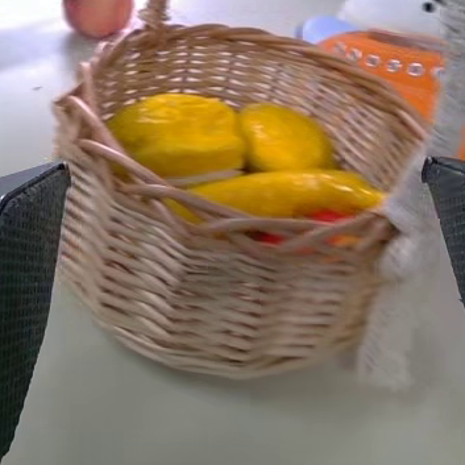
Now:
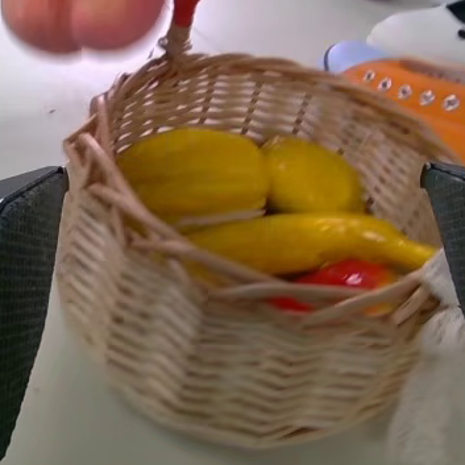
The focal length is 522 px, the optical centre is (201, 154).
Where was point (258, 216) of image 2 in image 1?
[237, 176]
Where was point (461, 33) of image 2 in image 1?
[426, 6]
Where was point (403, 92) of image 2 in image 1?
[372, 62]
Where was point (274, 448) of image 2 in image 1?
[256, 377]
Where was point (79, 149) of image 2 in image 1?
[68, 110]
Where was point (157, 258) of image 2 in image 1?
[142, 200]
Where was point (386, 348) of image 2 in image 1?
[351, 274]
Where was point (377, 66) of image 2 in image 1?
[347, 38]
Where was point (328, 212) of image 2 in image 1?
[302, 170]
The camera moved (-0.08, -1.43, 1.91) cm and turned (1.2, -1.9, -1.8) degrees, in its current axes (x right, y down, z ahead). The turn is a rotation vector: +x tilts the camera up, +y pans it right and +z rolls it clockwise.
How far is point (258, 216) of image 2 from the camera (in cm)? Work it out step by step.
Match in image 1: (237, 176)
Lens distortion: small
Without the rotation = (237, 176) rotated by (-1.2, 1.9, 1.8) degrees = (254, 188)
Parallax in y = 188 - 216 = -28 px
Pixels from centre = 188 - 154 = 34 px
Depth = (focal length * move down - pixels from centre * move ahead) / parallax = (522 * (-1.43) - 34 * 1.91) / (-28) = (-746.46 - 64.94) / (-28) = -811.4 / (-28) = 29.0 cm
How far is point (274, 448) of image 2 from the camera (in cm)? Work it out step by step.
Match in image 1: (256, 377)
Lens distortion: small
Without the rotation = (256, 377) rotated by (-1.2, 1.9, 1.8) degrees = (267, 393)
Parallax in y = 393 - 448 = -55 px
Pixels from centre = 393 - 154 = 239 px
Depth = (focal length * move down - pixels from centre * move ahead) / parallax = (522 * (-1.43) - 239 * 1.91) / (-55) = (-746.46 - 456.49) / (-55) = -1202.95 / (-55) = 21.9 cm
